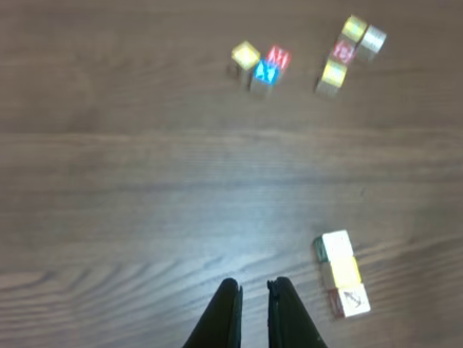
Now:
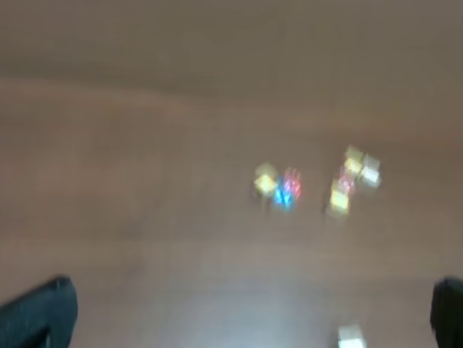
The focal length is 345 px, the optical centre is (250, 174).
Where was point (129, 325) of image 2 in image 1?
[94, 226]
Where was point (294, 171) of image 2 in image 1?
[281, 37]
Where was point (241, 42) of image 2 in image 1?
out of view
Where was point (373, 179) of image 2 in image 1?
[377, 45]
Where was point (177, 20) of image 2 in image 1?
out of view
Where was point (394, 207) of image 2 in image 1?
[398, 80]
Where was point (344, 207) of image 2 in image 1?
[339, 82]
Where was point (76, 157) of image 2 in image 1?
[3, 27]
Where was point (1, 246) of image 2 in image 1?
out of view
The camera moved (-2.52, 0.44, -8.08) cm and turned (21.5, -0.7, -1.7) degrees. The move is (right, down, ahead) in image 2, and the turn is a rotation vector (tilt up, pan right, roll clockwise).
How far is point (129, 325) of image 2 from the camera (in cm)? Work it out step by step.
Same point in image 1: (94, 226)
Lens distortion: small
Without the rotation = (94, 226) rotated by (-21.5, 0.7, 1.7) degrees = (74, 367)
Disparity in x = 74 - 129 = -55 px
Pixels from centre = 74 - 250 = -176 px
Depth = (focal length * move right - pixels from centre * move ahead) / disparity = (345 * (-2.52) - (-176) * (-8.08)) / (-55) = (-869.4 - 1422.08) / (-55) = -2291.48 / (-55) = 41.7 cm
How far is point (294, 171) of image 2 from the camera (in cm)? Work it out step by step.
Same point in image 1: (281, 37)
Lens distortion: small
Without the rotation = (281, 37) rotated by (-21.5, 0.7, 1.7) degrees = (285, 174)
Disparity in x = 285 - 294 = -9 px, too small to triangulate
Depth: about 64.3 cm
